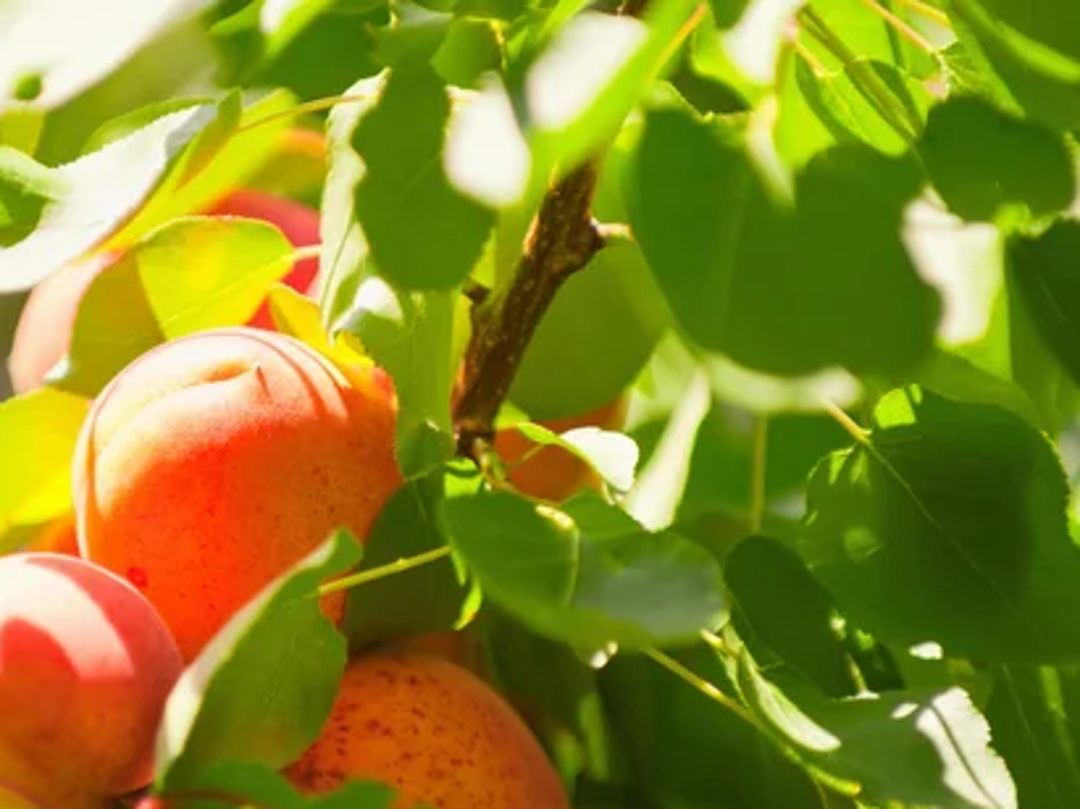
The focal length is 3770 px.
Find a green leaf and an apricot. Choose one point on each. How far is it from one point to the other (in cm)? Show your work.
Green leaf: pixel (384, 306), depth ~ 50.4 cm
Apricot: pixel (229, 471), depth ~ 52.8 cm
Offset in the image plane ~ 3.0 cm
Depth offset = 52.8 - 50.4 = 2.4 cm
Distance = sqrt(offset in the image plane**2 + depth offset**2) = sqrt(3.0**2 + 2.4**2) = 3.8 cm
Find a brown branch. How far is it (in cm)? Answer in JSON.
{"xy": [526, 303], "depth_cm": 53.6}
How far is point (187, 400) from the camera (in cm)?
52.8
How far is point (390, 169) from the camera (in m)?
0.48
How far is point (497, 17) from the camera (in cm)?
50.1
